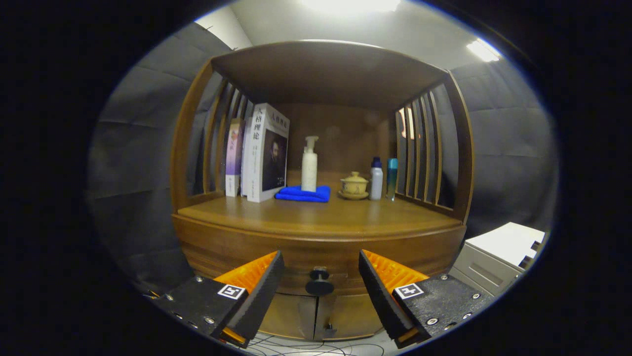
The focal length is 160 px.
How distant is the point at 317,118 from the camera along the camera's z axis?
0.527 meters

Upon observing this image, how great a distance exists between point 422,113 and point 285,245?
480 millimetres

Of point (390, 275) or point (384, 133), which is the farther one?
point (384, 133)

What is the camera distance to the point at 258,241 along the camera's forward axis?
195mm

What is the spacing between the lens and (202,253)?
197 millimetres

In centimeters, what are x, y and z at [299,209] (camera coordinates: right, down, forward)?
(-4.0, 5.8, 32.0)

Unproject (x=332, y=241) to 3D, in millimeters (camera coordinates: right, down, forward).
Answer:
(16, 84, 196)

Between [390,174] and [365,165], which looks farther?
[365,165]

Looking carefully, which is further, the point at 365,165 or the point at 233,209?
the point at 365,165

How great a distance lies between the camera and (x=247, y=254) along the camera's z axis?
196mm

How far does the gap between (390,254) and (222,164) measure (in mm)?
431

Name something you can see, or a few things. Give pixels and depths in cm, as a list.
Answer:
- drawer (316, 257): 19.5 cm

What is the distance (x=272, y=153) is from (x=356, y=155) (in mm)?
292

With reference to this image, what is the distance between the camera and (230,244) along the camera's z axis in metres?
0.196

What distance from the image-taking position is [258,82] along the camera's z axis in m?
0.341

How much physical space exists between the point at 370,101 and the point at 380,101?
35mm

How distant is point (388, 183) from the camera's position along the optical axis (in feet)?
1.541

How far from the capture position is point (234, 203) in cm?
31.8
